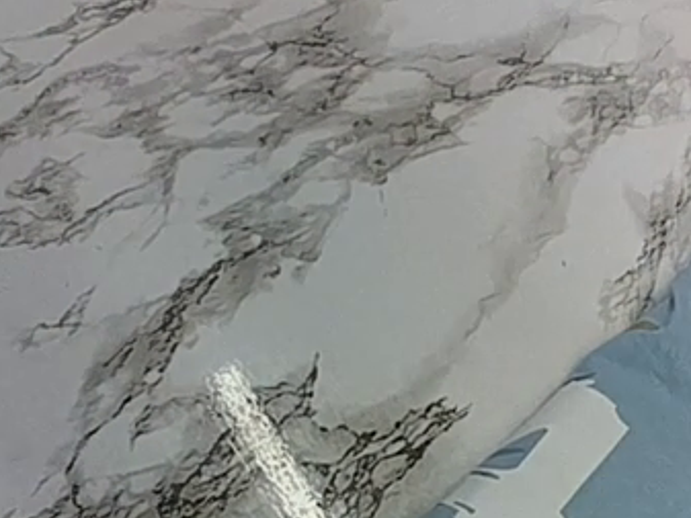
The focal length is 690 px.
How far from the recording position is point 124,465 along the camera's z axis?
0.23 metres

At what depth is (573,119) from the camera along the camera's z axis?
31.5 centimetres

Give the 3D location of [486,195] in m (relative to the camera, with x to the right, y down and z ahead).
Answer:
(0.060, -0.028, 0.290)

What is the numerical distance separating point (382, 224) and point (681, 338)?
13.0 centimetres

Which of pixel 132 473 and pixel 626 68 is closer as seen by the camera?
pixel 132 473

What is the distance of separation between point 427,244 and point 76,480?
0.16 meters

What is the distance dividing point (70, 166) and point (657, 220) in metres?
0.26

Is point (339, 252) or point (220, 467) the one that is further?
point (339, 252)

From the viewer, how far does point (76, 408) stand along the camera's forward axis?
23.3cm

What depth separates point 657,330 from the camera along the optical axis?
25.3 centimetres

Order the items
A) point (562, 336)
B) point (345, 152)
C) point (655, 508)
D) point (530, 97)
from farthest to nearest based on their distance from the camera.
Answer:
point (530, 97)
point (345, 152)
point (562, 336)
point (655, 508)

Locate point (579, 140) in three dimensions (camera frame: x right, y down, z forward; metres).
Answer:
(0.108, -0.058, 0.310)

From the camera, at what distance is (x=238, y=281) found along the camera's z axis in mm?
261

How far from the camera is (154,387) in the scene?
0.24m

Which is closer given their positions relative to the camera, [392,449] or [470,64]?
[392,449]

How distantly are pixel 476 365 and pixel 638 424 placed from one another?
0.214 feet

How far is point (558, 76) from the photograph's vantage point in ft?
1.07

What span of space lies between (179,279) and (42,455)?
83mm

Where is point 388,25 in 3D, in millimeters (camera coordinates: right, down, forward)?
(19, -115, 329)

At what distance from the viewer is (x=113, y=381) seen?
0.24 metres

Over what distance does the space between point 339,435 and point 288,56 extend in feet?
0.57

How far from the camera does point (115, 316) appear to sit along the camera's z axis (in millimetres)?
250

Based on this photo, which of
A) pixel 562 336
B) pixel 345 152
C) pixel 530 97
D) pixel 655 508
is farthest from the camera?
pixel 530 97
